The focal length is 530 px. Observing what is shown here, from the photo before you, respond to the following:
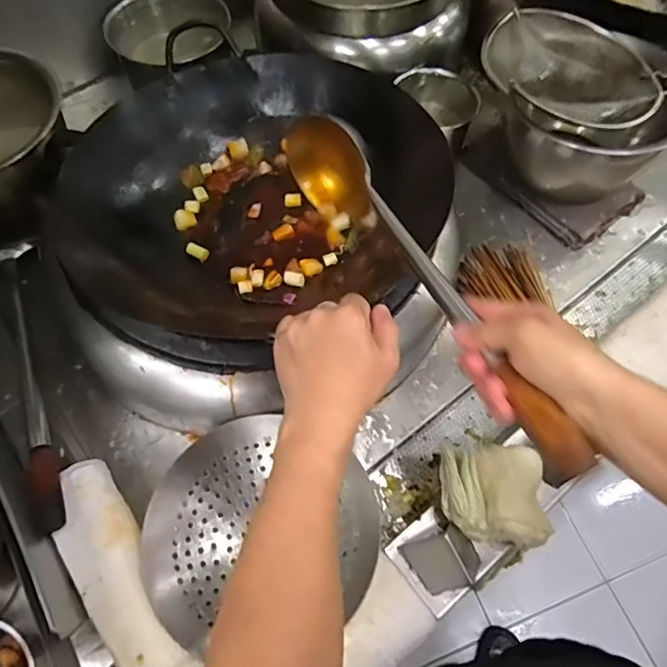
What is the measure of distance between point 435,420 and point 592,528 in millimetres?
844

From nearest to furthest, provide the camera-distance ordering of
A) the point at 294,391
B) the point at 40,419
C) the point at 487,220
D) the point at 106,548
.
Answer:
1. the point at 294,391
2. the point at 106,548
3. the point at 40,419
4. the point at 487,220

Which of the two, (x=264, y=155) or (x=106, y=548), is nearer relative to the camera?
(x=106, y=548)

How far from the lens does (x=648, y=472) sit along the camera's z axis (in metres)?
0.356

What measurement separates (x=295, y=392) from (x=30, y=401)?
0.359 m

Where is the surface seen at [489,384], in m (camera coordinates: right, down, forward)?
(0.118, 0.039, 0.397)

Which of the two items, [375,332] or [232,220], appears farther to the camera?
[232,220]

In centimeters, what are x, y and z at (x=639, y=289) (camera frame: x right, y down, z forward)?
(42.5, -6.1, 73.2)

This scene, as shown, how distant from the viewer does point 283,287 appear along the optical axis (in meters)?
0.633

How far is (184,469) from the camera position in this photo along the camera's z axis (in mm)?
568

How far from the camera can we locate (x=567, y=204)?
2.550 feet

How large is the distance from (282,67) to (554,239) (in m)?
0.454

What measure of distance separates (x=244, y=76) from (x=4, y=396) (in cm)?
50.4

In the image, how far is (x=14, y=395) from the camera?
601mm

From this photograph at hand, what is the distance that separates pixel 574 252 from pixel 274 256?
0.435 metres

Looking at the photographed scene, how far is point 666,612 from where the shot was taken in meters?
1.157

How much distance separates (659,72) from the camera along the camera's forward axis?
0.733m

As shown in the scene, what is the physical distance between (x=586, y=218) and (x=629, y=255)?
0.082 meters

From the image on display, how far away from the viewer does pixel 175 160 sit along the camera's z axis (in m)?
0.687

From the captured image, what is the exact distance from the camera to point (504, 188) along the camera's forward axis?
2.684ft

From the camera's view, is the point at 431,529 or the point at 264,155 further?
the point at 264,155

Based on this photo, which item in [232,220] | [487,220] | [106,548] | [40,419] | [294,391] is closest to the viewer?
[294,391]

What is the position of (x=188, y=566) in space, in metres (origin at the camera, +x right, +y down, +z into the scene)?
(-0.149, 0.240, 0.540)
